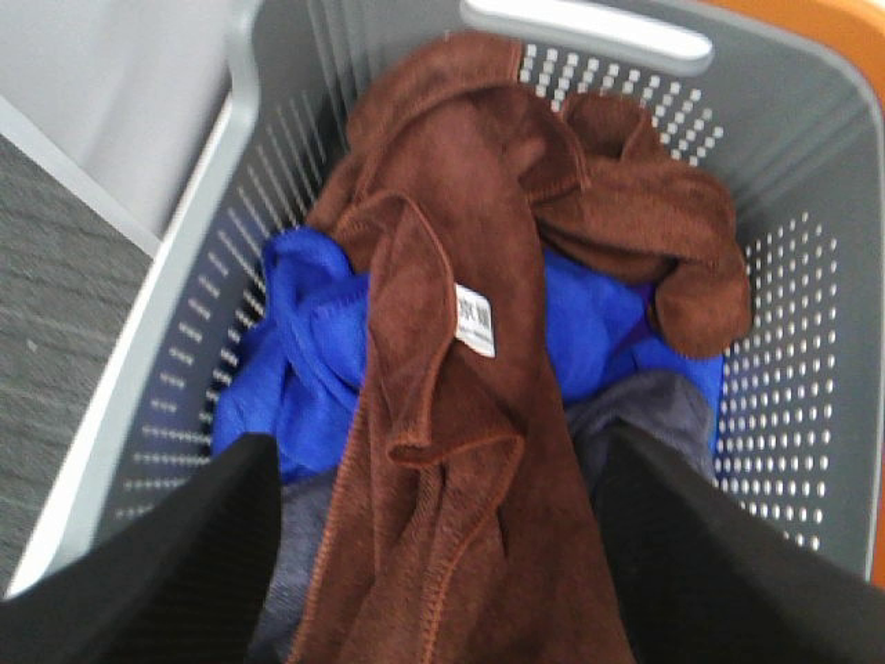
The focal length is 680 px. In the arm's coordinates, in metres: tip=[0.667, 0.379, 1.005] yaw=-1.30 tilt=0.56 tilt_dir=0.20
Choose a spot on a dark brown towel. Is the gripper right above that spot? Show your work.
Dark brown towel: pixel (462, 549)
Going straight down, the gripper lands at: (413, 456)
Error right in the image ~ 0.019 m
Error up in the image ~ -0.035 m
Image right, in the arm's axes = (cos(yaw), sin(yaw)) = (cos(-1.30), sin(-1.30)) = (0.267, -0.964)
Image up, in the arm's axes = (-sin(yaw), cos(yaw)) = (0.964, 0.267)
Move = error right * image right + error up * image up = 0.019 * (0.267, -0.964) + (-0.035) * (0.964, 0.267) = (-0.029, -0.028) m
New position = tip + move = (0.667, 0.379) + (-0.029, -0.028) = (0.638, 0.351) m
Length of the move = sqrt((-0.029)**2 + (-0.028)**2) = 0.040 m
Lined up (within 0.02 m)? 0.040 >= 0.02, so no
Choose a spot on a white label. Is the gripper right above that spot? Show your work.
White label: pixel (474, 310)
Going straight down, the gripper lands at: (413, 456)
Error right in the image ~ 0.025 m
Error up in the image ~ 0.061 m
Image right, in the arm's axes = (cos(yaw), sin(yaw)) = (cos(-1.30), sin(-1.30)) = (0.267, -0.964)
Image up, in the arm's axes = (-sin(yaw), cos(yaw)) = (0.964, 0.267)
Move = error right * image right + error up * image up = 0.025 * (0.267, -0.964) + 0.061 * (0.964, 0.267) = (0.065, -0.008) m
New position = tip + move = (0.667, 0.379) + (0.065, -0.008) = (0.732, 0.371) m
Length of the move = sqrt(0.065**2 + (-0.008)**2) = 0.065 m
Lined up (within 0.02 m)? 0.065 >= 0.02, so no
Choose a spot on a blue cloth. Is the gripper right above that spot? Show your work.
Blue cloth: pixel (293, 390)
Going straight down, the gripper lands at: (413, 456)
Error right in the image ~ -0.057 m
Error up in the image ~ 0.028 m
Image right, in the arm's axes = (cos(yaw), sin(yaw)) = (cos(-1.30), sin(-1.30)) = (0.267, -0.964)
Image up, in the arm's axes = (-sin(yaw), cos(yaw)) = (0.964, 0.267)
Move = error right * image right + error up * image up = -0.057 * (0.267, -0.964) + 0.028 * (0.964, 0.267) = (0.012, 0.062) m
New position = tip + move = (0.667, 0.379) + (0.012, 0.062) = (0.679, 0.441) m
Length of the move = sqrt(0.012**2 + 0.062**2) = 0.063 m
Lined up (within 0.02 m)? 0.063 >= 0.02, so no
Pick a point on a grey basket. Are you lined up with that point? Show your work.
Grey basket: pixel (769, 111)
Going straight down, the gripper lands at: (413, 456)
Error right in the image ~ 0.161 m
Error up in the image ~ 0.158 m
Image right, in the arm's axes = (cos(yaw), sin(yaw)) = (cos(-1.30), sin(-1.30)) = (0.267, -0.964)
Image up, in the arm's axes = (-sin(yaw), cos(yaw)) = (0.964, 0.267)
Move = error right * image right + error up * image up = 0.161 * (0.267, -0.964) + 0.158 * (0.964, 0.267) = (0.195, -0.113) m
New position = tip + move = (0.667, 0.379) + (0.195, -0.113) = (0.862, 0.266) m
Length of the move = sqrt(0.195**2 + (-0.113)**2) = 0.225 m
Lined up (within 0.02 m)? 0.225 >= 0.02, so no
